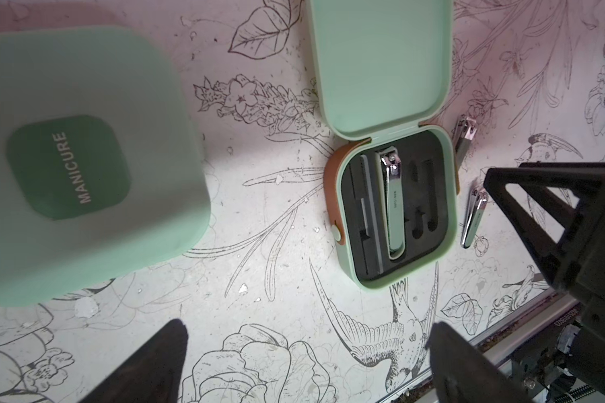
<question>In terms of the image's left and right, which way does the open mint-green case at (444, 214) go to reach the closed case at (61, 163)?</question>
<answer>Left</answer>
<question>In this image, should the gripper shift left or right to widen the gap between itself and the hinge at (429, 126)?</question>
<answer>Left</answer>
<question>How does the open mint-green case at (444, 214) compare with the closed case at (61, 163) in distance from the camera? Answer closer or farther.</question>
<answer>Farther</answer>
<question>i'm wondering: would 7 centimetres forward take the fingertips past the hinge at (429, 126)?</question>
<answer>No</answer>
<question>On screen, is the hinge at (429, 126) positioned down or up compared with the open mint-green case at (444, 214)?</question>
<answer>Up</answer>
